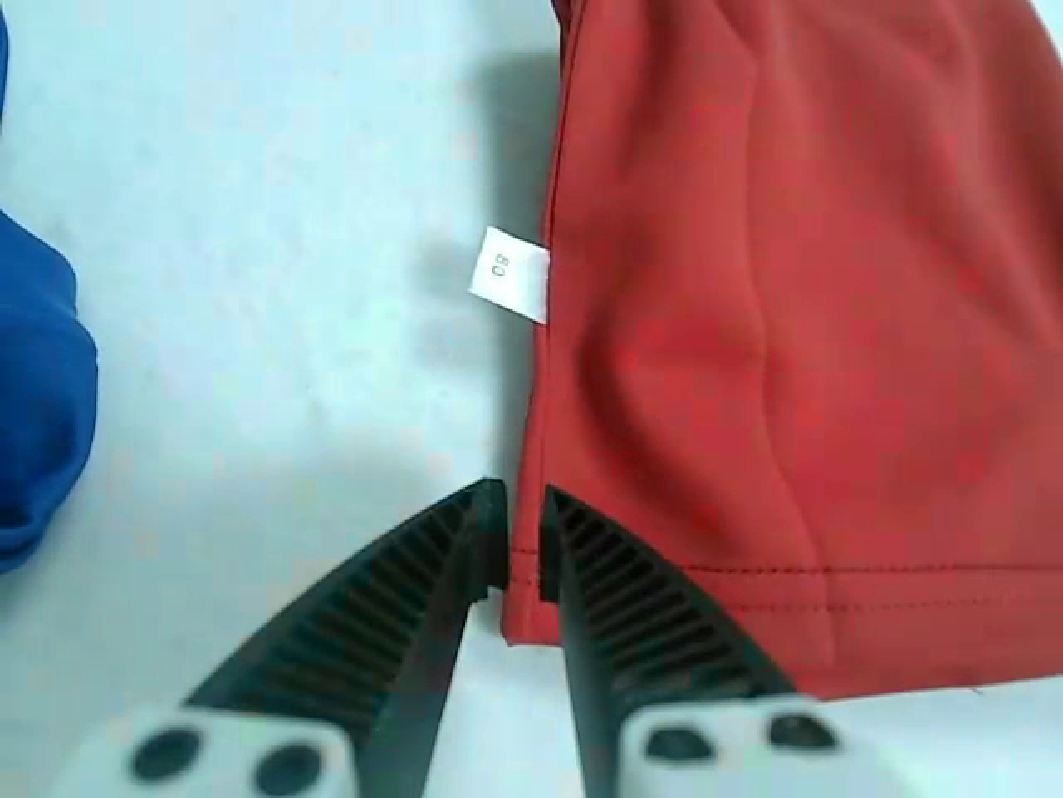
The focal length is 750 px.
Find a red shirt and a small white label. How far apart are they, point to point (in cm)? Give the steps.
Red shirt: pixel (799, 331), depth ~ 16.1 cm
Small white label: pixel (509, 275), depth ~ 14.9 cm
Gap in the image plane ~ 6.3 cm
Depth gap = 16.1 - 14.9 = 1.2 cm
Distance = sqrt(gap in the image plane**2 + depth gap**2) = sqrt(6.3**2 + 1.2**2) = 6.4 cm
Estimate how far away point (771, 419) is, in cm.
15.4
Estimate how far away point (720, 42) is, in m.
0.151
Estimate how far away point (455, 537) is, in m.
0.116
